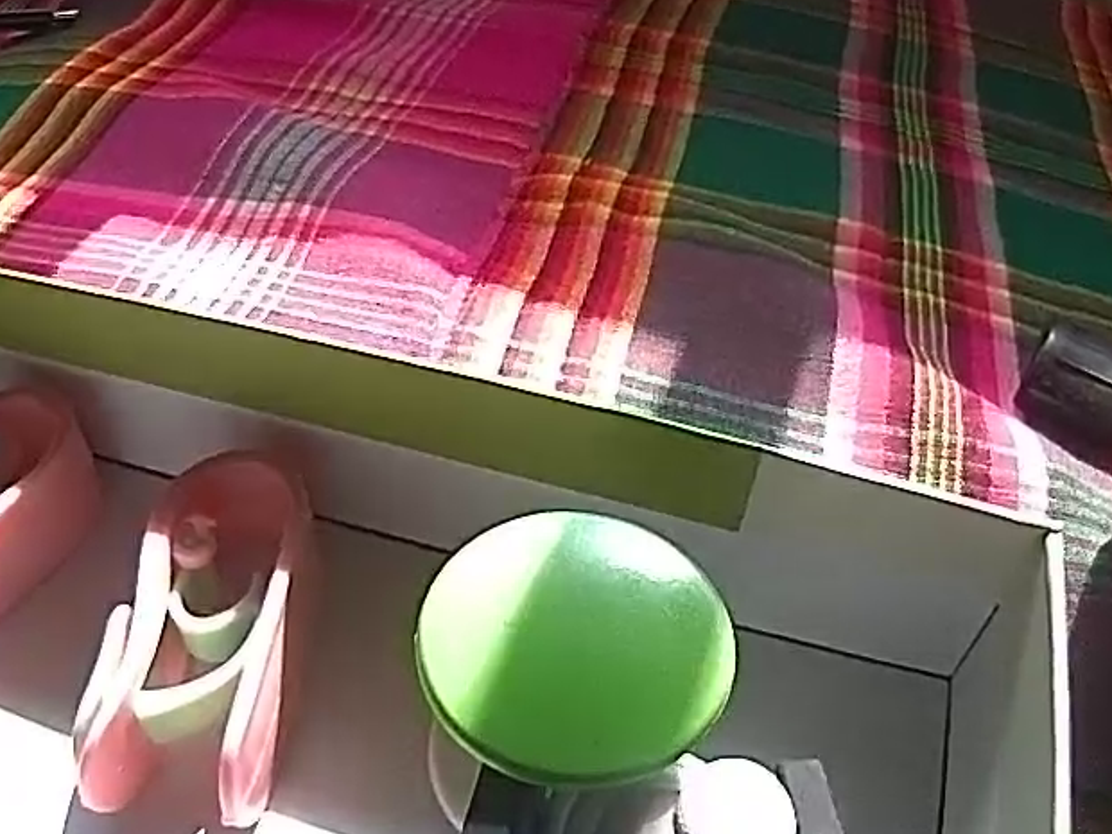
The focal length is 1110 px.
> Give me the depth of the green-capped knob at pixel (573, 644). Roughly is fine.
It's about 11 centimetres away.
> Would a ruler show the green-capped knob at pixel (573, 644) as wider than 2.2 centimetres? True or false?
true
